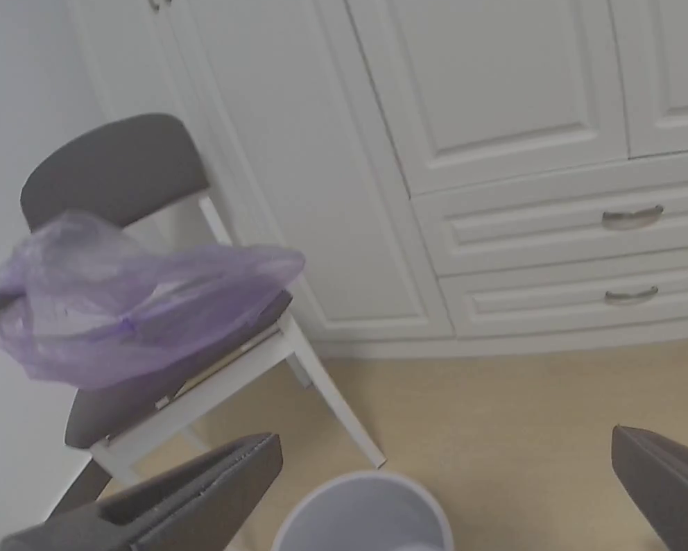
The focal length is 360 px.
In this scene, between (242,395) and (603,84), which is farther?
(242,395)

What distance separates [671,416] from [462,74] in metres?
0.723

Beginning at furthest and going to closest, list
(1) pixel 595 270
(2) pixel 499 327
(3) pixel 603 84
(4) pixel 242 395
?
1. (4) pixel 242 395
2. (2) pixel 499 327
3. (1) pixel 595 270
4. (3) pixel 603 84

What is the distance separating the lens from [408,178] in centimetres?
64.0

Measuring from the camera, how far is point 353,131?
63.5 cm

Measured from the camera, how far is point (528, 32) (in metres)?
0.416

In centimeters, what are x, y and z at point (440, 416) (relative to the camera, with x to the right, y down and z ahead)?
(20.1, 31.3, 74.3)

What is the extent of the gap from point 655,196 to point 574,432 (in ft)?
1.516

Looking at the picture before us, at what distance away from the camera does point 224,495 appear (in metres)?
0.075

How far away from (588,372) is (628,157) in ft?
1.518

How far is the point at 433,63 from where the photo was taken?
50.6 cm

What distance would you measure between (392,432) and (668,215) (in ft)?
2.329

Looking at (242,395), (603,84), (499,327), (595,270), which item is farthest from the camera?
(242,395)

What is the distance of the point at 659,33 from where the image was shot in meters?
0.318

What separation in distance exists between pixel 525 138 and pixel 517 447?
568 millimetres

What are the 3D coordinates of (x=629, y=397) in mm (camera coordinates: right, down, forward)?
(545, 254, 543)

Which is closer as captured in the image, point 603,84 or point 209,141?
point 603,84

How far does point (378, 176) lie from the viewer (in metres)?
0.665

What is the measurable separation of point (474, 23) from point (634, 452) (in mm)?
582

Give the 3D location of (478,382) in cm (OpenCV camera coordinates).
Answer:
(30.1, 25.0, 77.3)

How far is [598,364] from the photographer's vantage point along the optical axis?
0.642m

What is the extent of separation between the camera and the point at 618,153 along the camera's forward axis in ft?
1.451

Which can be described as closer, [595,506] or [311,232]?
[595,506]
